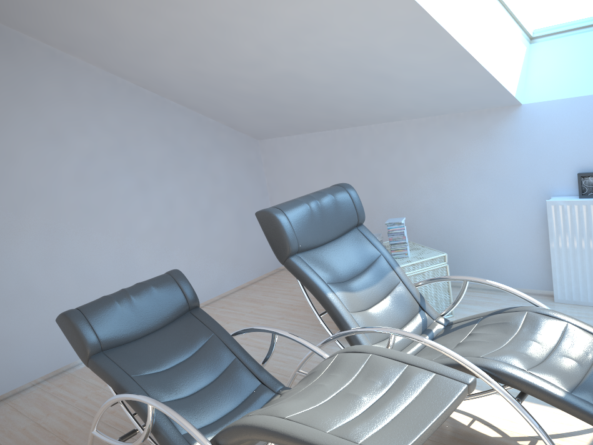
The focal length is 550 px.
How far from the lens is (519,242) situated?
440 cm

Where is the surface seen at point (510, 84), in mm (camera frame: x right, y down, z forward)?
(1528, -987, 3966)

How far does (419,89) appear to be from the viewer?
4.14 m

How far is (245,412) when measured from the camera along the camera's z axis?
2.73 metres

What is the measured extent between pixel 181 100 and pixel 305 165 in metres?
1.40

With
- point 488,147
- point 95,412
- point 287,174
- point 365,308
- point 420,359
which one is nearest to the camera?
point 420,359

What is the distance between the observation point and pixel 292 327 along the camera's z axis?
15.2 feet

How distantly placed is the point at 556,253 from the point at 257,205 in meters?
3.12

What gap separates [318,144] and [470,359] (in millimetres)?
3420

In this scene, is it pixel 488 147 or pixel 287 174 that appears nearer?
pixel 488 147

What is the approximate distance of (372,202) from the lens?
5279mm

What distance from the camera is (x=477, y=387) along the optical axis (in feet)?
10.6

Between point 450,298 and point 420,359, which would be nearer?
point 420,359

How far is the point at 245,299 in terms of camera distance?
5.57m

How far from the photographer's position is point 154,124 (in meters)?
5.16

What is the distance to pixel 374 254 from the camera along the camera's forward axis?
337 cm

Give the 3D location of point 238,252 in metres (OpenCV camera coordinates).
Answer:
(-0.62, 0.32, 5.92)

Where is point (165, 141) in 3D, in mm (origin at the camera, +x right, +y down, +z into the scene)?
(-1237, -766, 5255)

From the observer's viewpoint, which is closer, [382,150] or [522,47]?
[522,47]

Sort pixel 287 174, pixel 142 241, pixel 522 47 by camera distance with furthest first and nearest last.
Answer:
pixel 287 174 → pixel 142 241 → pixel 522 47

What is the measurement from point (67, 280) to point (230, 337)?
215 centimetres

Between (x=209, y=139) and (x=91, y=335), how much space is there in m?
3.16

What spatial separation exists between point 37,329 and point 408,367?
3373mm
